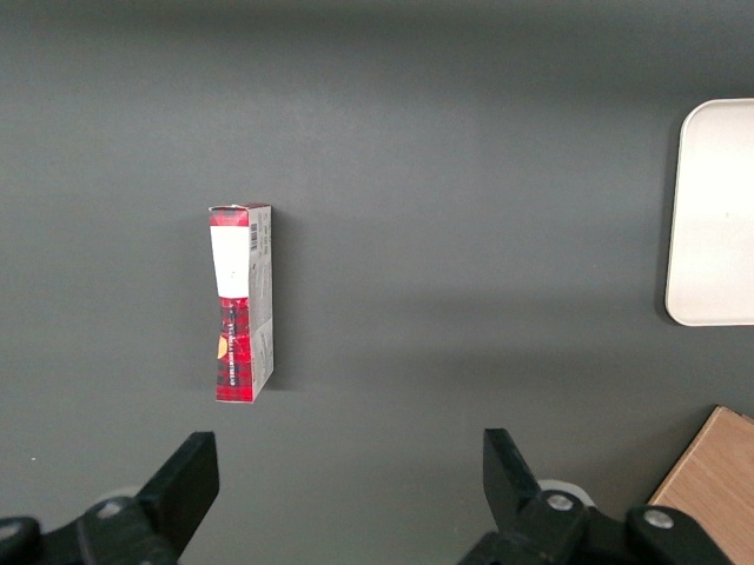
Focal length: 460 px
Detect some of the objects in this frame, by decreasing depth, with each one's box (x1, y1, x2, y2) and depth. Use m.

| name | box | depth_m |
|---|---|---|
| brown wooden block | [649, 406, 754, 565] | 0.547 |
| white tray | [666, 99, 754, 326] | 0.546 |
| red and white box | [210, 204, 273, 403] | 0.437 |

